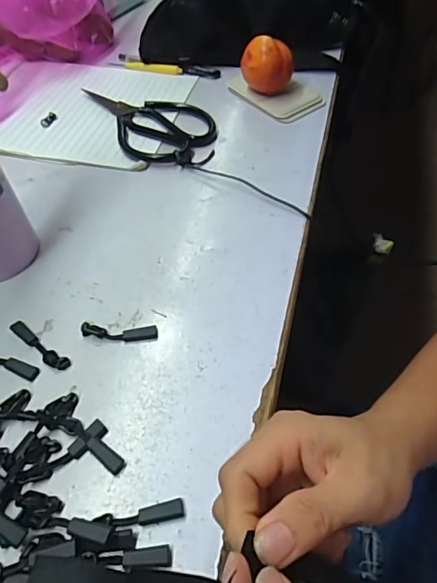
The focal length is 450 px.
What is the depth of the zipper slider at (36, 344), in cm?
31.8
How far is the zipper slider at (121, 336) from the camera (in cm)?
32.2
